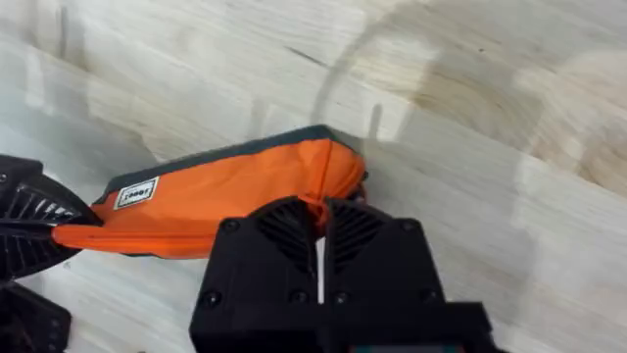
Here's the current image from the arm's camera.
Check whether the distance from the camera to pixel (540, 119) exceeds 100 mm. Return a boolean.
Answer:
true
For this image, determine the depth of the bag at (226, 191).
Answer:
approx. 252 mm
Taking depth into account, what's the distance between the bag at (226, 191) and pixel (212, 183)?
Answer:
approx. 23 mm
pixel (101, 273) or pixel (212, 183) nearer to camera
Answer:
pixel (212, 183)
Compared with pixel (251, 295), is pixel (409, 199) closer to the camera? Return a boolean.
Answer:
false
